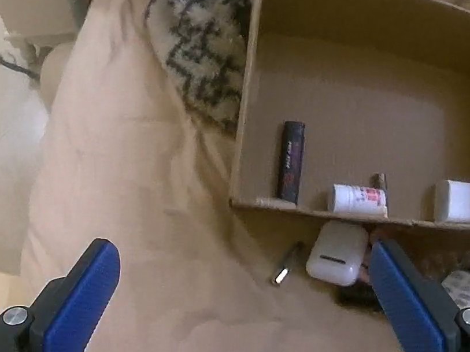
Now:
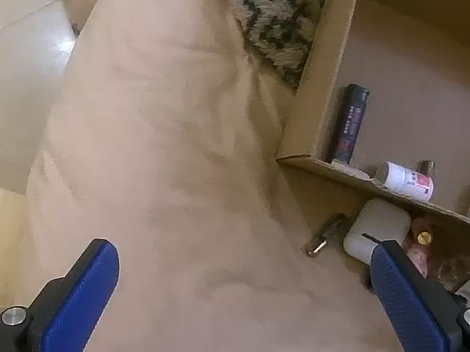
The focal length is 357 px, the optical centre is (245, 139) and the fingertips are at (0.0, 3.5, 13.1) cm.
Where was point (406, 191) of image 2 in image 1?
[357, 209]
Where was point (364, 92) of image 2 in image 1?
[300, 125]
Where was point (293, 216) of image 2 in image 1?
[252, 253]
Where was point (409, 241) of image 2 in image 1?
[369, 254]
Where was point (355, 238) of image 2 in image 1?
[315, 261]
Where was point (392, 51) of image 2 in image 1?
[321, 80]
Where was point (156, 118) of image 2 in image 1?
[117, 189]
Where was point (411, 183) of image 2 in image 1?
[361, 199]
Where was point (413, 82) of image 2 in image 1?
[349, 104]
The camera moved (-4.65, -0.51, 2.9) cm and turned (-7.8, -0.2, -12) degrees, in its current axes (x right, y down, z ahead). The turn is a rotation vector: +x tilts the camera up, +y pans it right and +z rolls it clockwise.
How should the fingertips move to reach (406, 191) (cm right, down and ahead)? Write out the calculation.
In image 1: (357, 209)
Lens distortion: too large to triangulate
Depth ≈ 27.7 cm
Right of the camera ≈ 13.5 cm
Down from the camera ≈ 4.4 cm
Offset = (right, down, depth) − fingertips = (13.5, 4.4, 27.7) − (0.0, 3.5, 13.1) = (13.5, 0.9, 14.6) cm
Between the fingers? no
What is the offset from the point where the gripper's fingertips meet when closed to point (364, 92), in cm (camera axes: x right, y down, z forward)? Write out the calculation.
In image 1: (300, 125)
Lens distortion: too large to triangulate
Depth ≈ 30.0 cm
Right of the camera ≈ 10.4 cm
Down from the camera ≈ -4.2 cm
Offset = (right, down, depth) − fingertips = (10.4, -4.2, 30.0) − (0.0, 3.5, 13.1) = (10.4, -7.7, 16.9) cm
Between the fingers? no
